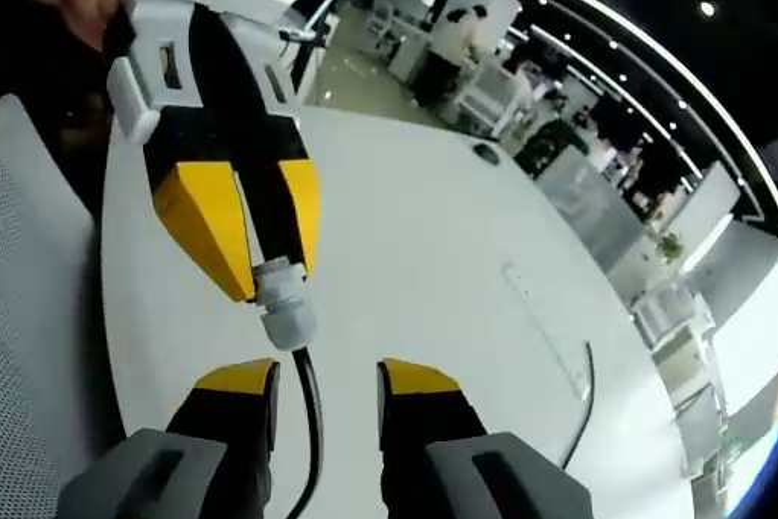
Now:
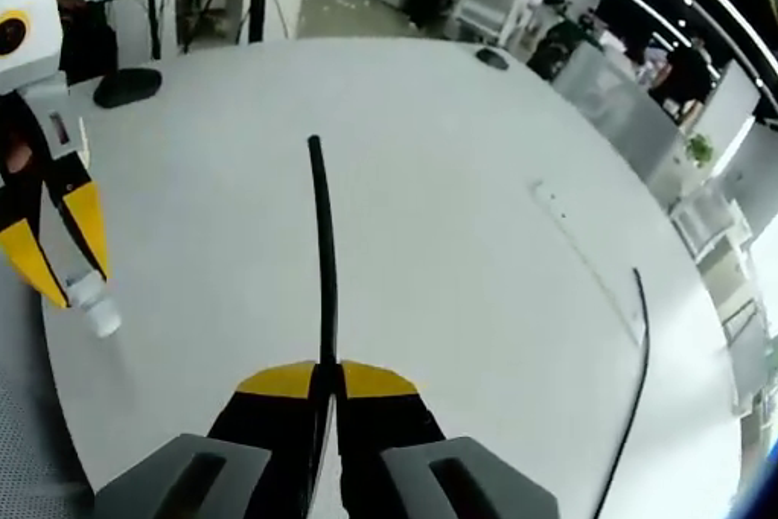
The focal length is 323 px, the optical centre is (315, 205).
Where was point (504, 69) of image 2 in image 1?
[495, 164]
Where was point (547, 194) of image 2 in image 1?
[515, 274]
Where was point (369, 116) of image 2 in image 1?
[383, 190]
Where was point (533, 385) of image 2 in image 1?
[491, 412]
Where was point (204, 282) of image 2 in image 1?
hidden
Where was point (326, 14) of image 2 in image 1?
[333, 74]
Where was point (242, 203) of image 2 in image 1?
hidden
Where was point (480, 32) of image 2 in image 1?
[477, 120]
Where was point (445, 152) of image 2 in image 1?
[438, 229]
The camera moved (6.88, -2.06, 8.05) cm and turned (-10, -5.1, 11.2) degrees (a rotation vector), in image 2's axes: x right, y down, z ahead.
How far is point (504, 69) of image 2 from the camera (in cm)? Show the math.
Same point in image 1: (495, 164)
Lens distortion: too large to triangulate
Estimated depth ≈ 69.1 cm
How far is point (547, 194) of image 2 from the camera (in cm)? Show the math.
Same point in image 1: (515, 274)
Lens distortion: too large to triangulate
Estimated depth ≈ 39.1 cm
